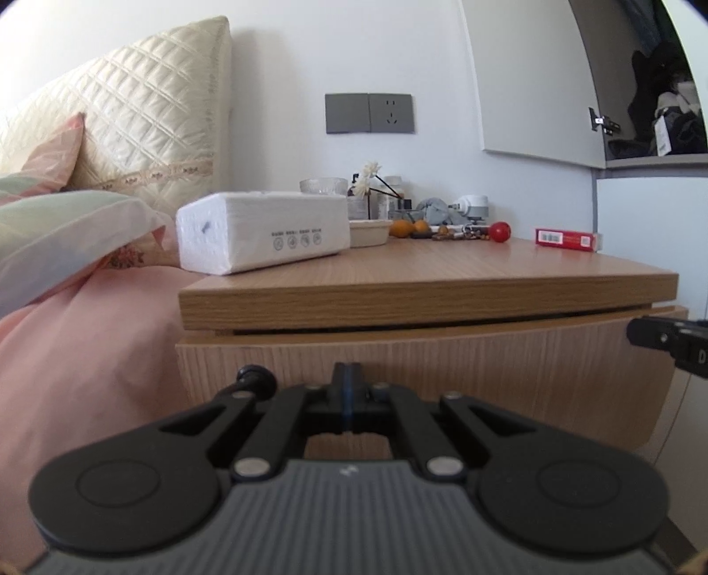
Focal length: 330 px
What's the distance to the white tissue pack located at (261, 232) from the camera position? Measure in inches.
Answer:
about 9.0 inches
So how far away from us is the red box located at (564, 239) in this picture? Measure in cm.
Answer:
about 33.5 centimetres
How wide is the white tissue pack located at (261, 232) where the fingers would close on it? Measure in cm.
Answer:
about 5.5 centimetres
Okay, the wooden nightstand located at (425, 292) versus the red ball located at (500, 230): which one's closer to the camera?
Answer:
the wooden nightstand
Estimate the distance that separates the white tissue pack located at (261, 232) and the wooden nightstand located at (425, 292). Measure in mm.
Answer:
about 124 millimetres
